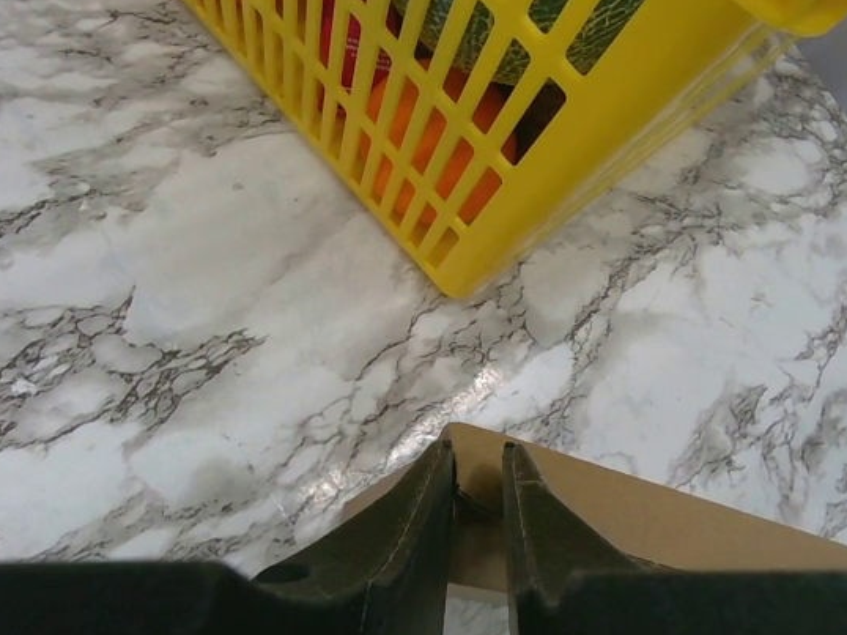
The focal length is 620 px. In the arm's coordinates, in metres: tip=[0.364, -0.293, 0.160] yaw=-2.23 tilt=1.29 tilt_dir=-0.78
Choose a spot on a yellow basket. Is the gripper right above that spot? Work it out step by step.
Yellow basket: at (682, 54)
Going straight down, the gripper lands at: (464, 467)
Error right in the image ≈ 0.032 m
Error up in the image ≈ 0.092 m
Image right, in the arm's axes = (cos(yaw), sin(yaw)) = (cos(-2.23), sin(-2.23)) = (-0.612, -0.790)
Image up, in the arm's axes = (-sin(yaw), cos(yaw)) = (0.790, -0.612)
Move = error right · image right + error up · image up = 0.032 · (-0.612, -0.790) + 0.092 · (0.790, -0.612) = (0.053, -0.082) m
Goal = tip + move = (0.364, -0.293) + (0.053, -0.082) = (0.417, -0.375) m
Distance to move = √(0.053² + (-0.082)²) = 0.098 m
Lined up (within 0.02 m)? 0.098 ≥ 0.02, so no
